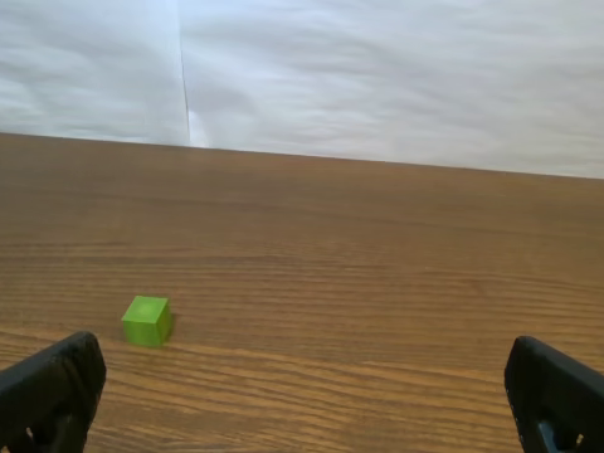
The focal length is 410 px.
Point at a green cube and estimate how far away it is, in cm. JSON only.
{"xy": [146, 318], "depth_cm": 30.2}
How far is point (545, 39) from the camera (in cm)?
52.1
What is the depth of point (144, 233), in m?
0.446
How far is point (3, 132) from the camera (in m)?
0.670
